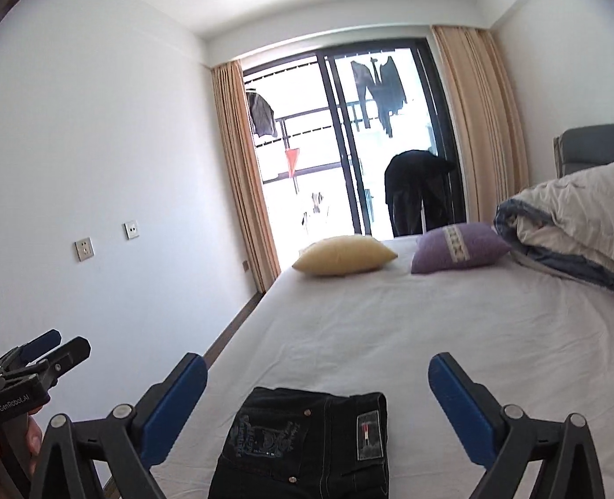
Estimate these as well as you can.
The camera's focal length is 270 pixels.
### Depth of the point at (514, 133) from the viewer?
183 centimetres

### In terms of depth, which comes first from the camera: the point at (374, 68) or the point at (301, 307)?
the point at (301, 307)

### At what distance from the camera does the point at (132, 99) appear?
119 centimetres

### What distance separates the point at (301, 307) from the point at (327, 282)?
22 centimetres

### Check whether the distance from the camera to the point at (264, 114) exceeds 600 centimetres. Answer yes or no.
no

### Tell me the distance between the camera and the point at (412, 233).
216 centimetres

